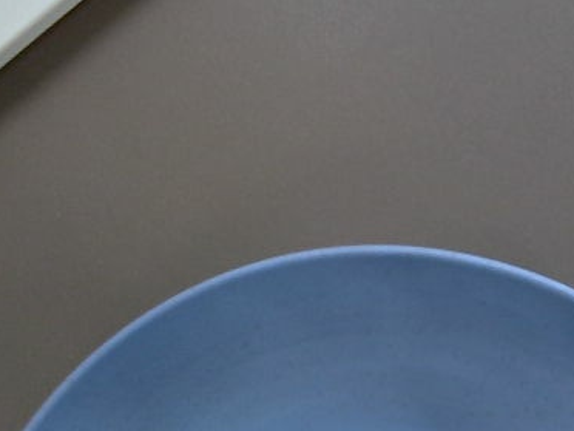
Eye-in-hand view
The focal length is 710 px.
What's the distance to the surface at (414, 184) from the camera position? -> 21.2 centimetres
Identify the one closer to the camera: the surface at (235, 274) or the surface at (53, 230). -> the surface at (235, 274)
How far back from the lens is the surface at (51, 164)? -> 24.0 centimetres
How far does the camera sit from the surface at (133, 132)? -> 23.6 centimetres
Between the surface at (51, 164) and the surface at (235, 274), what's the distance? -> 9.1 centimetres
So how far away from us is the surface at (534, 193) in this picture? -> 20.3 centimetres
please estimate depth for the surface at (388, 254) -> 17.8 centimetres
